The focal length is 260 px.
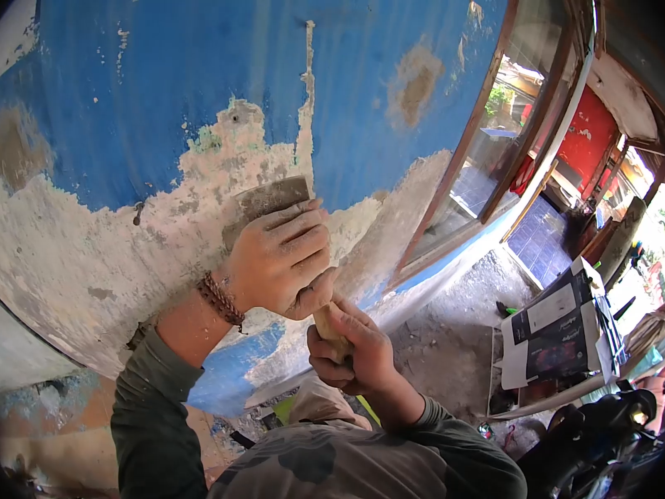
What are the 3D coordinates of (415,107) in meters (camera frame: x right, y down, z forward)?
(0.100, -0.169, 0.261)

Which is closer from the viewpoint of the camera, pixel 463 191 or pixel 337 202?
pixel 337 202

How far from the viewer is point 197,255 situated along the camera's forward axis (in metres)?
0.237

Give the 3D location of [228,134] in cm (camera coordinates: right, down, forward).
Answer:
(-8.0, -8.8, 17.1)

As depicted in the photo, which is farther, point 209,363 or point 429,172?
point 209,363

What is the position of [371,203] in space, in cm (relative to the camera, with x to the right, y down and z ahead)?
(5.5, -6.5, 35.8)

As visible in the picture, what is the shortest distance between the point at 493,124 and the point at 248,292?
18.383 feet

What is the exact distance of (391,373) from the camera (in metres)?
0.236

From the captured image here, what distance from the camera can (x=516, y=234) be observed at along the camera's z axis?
235.2 cm

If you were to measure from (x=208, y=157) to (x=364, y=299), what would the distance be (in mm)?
565

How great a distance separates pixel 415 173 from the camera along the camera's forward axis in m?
0.364

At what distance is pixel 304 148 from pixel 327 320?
0.163 metres

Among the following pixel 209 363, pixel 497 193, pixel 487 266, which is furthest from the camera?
pixel 487 266

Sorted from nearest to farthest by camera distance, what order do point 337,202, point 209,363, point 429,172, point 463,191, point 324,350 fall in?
point 324,350
point 337,202
point 429,172
point 209,363
point 463,191

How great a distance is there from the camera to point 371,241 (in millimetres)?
444

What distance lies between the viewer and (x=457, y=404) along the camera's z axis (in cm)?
119.3

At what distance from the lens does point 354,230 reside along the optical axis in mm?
383

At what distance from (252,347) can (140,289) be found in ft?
1.050

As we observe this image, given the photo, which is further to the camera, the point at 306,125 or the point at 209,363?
the point at 209,363

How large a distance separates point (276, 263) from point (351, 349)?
0.397ft

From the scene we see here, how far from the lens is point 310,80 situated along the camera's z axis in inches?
6.87

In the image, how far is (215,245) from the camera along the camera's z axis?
9.59 inches

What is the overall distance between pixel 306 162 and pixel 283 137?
41mm
